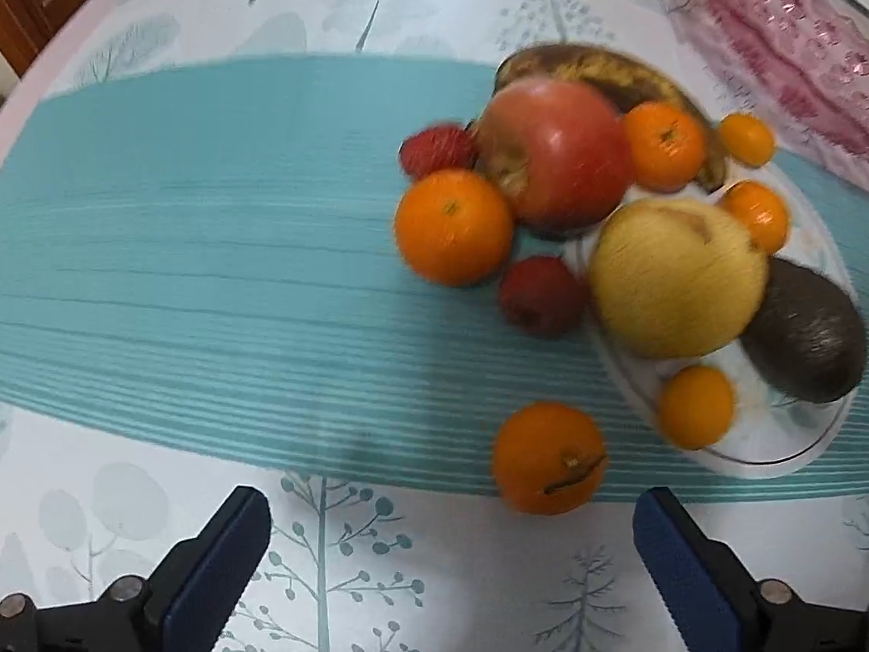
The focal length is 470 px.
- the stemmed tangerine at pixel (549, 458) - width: 0.04 meters
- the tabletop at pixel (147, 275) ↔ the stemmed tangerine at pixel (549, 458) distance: 0.19 meters
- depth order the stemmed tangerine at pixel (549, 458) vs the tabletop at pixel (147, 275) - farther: the tabletop
